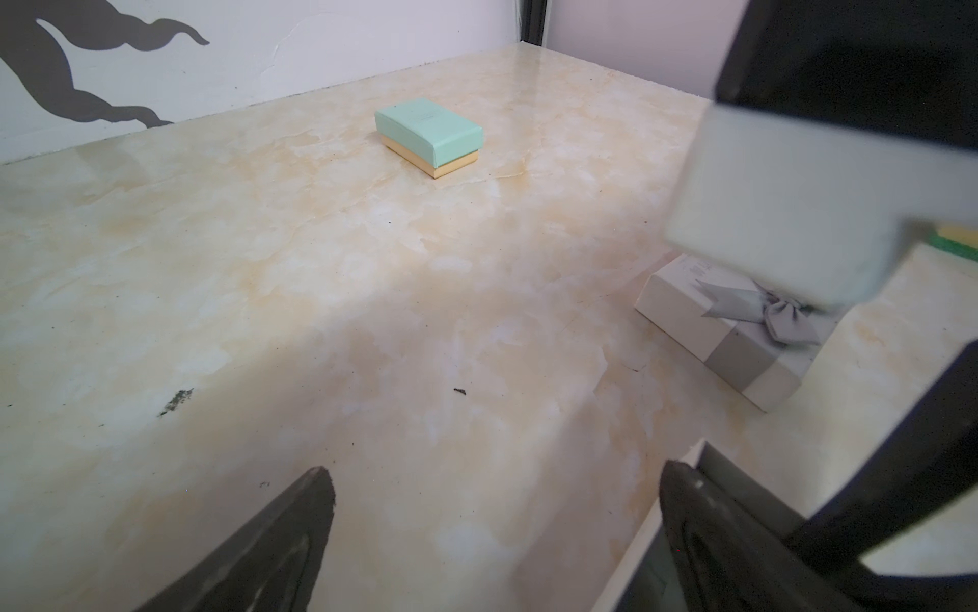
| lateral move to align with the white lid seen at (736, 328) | right by 0.113 metres |
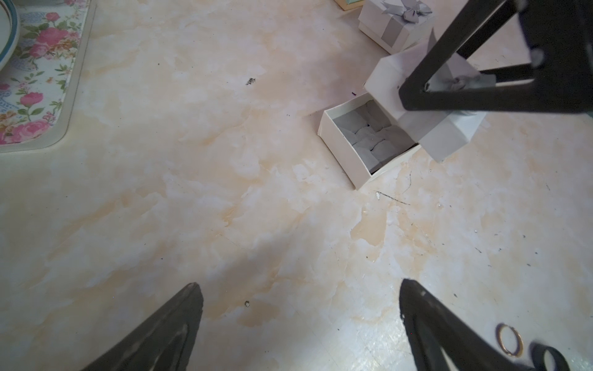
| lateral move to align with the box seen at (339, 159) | right by 0.040 metres |
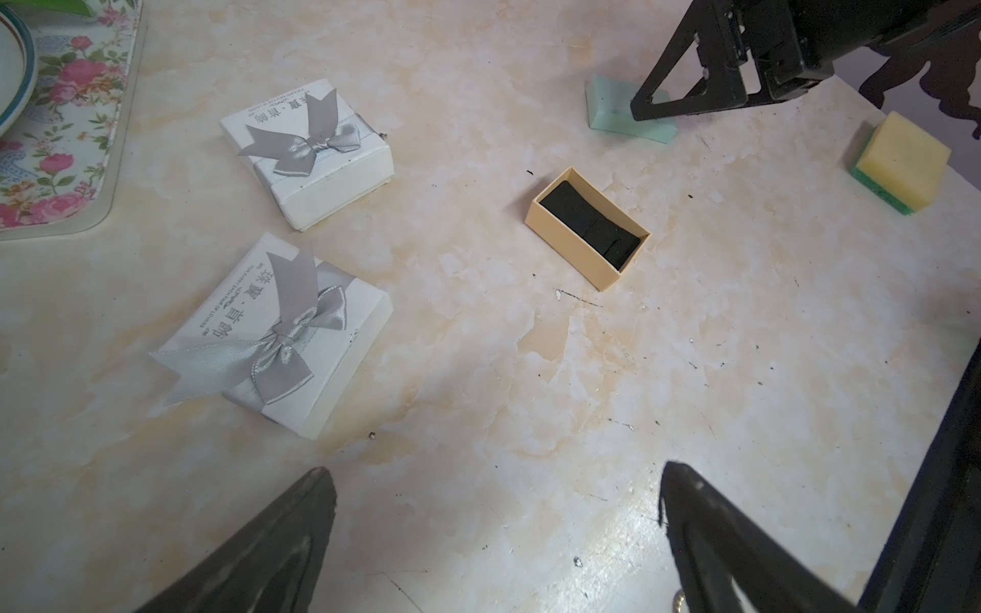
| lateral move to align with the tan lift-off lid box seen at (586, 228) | right by 0.068 metres |
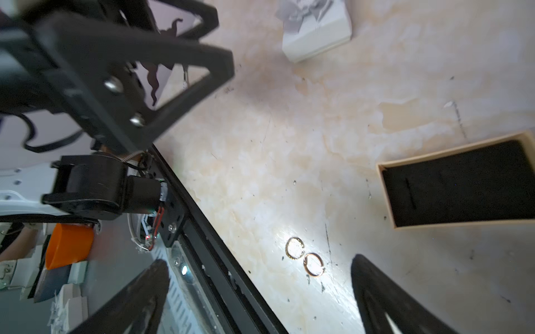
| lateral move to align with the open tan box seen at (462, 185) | right by 0.135 metres |
